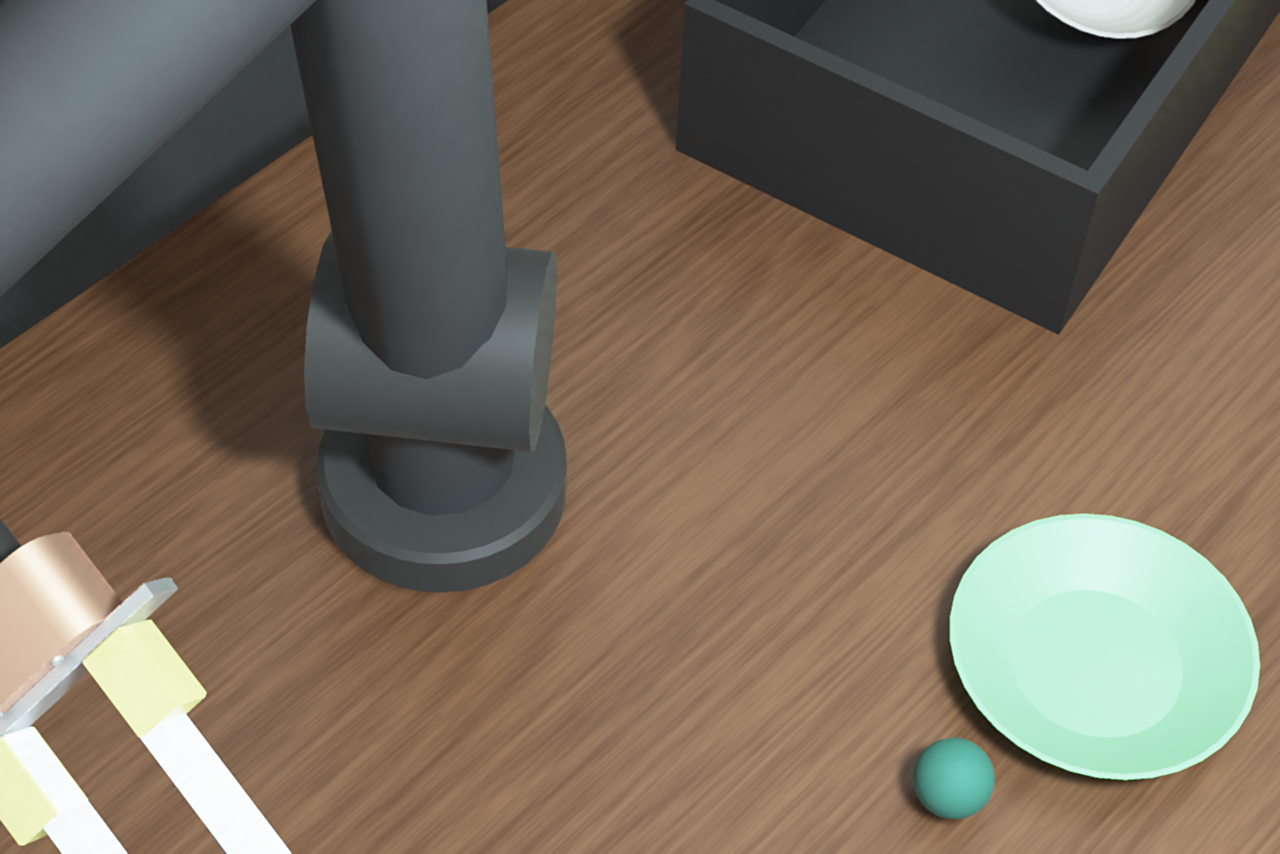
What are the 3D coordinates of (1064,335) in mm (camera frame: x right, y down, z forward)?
(244, -53, 1339)

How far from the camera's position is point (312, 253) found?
1.358m

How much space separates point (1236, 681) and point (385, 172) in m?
0.523

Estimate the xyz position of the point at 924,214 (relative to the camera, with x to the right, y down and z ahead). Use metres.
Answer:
(0.163, -0.122, 1.331)

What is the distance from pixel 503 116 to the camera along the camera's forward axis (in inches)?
56.25

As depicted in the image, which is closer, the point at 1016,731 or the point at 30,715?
the point at 30,715

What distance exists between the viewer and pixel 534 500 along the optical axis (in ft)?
3.988

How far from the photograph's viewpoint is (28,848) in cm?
112.6

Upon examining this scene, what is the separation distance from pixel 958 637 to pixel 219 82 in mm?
524

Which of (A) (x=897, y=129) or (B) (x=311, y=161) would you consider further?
(B) (x=311, y=161)

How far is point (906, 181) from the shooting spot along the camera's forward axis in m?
1.320

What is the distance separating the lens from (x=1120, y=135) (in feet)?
4.163

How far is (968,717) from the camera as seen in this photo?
118.6 centimetres

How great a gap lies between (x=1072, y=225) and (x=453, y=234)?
41.6cm

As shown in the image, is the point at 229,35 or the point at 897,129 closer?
the point at 229,35

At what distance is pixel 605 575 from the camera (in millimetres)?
1231

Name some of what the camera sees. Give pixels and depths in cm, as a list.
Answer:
- ball (953, 778): 112.3 cm

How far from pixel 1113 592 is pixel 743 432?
21.9 centimetres
